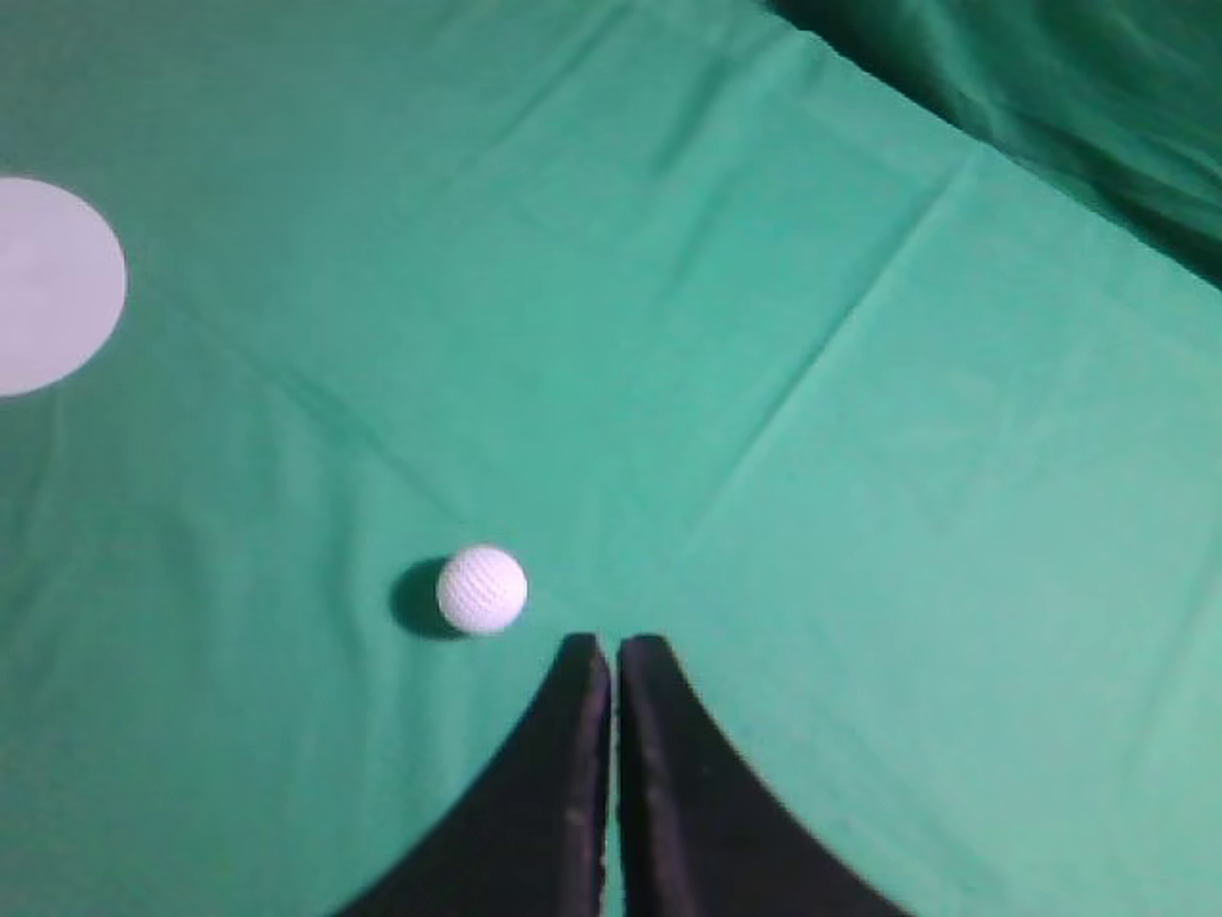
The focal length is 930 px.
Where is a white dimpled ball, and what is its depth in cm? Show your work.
Location: (482, 583)
Endpoints: (438, 589), (526, 589)
Apparent span = 526 − 438 = 88 px
Actual span ≈ 4.0 cm
Depth = focal length × actual span / apparent span = 930 × 4.0 / 88 = 42.3 cm
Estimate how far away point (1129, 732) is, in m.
0.450
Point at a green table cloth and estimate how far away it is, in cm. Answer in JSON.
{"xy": [617, 291], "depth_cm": 51.5}
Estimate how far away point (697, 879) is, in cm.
6.6
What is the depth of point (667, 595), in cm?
46.1
